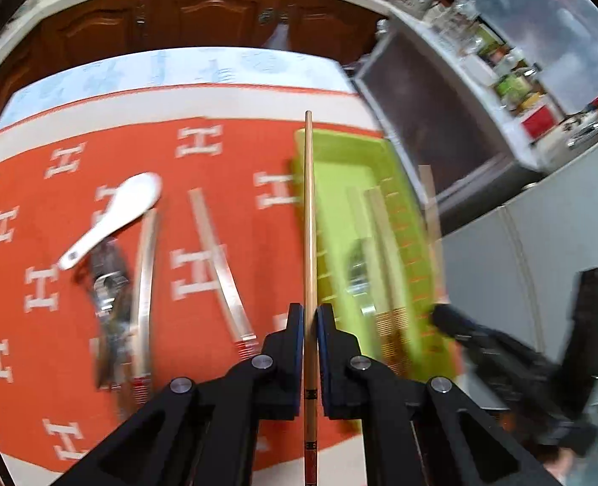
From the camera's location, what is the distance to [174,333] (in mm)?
194

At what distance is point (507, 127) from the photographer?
1.444 ft

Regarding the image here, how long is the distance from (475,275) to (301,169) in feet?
1.871

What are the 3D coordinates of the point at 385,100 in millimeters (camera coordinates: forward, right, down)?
(738, 284, -476)

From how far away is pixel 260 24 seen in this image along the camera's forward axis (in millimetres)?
575

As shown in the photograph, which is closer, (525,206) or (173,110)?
(173,110)

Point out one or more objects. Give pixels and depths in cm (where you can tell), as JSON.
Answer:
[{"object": "green tray", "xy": [343, 162], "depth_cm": 31.4}, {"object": "wooden chopstick", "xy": [310, 230]}, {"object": "white spoon", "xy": [120, 213], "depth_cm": 20.2}]

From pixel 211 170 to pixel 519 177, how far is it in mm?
644

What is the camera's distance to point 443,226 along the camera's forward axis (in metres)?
0.706

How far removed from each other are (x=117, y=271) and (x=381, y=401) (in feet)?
0.697

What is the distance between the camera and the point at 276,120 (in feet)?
1.028

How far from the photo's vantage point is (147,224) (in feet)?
0.701

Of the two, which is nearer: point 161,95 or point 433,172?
point 161,95

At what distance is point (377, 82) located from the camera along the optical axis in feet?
2.437

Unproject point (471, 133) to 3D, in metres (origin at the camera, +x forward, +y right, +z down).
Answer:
(0.501, 0.427, -0.275)

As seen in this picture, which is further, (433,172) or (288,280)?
(433,172)

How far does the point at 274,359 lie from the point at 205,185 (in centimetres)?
21.3

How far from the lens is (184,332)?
0.197 metres
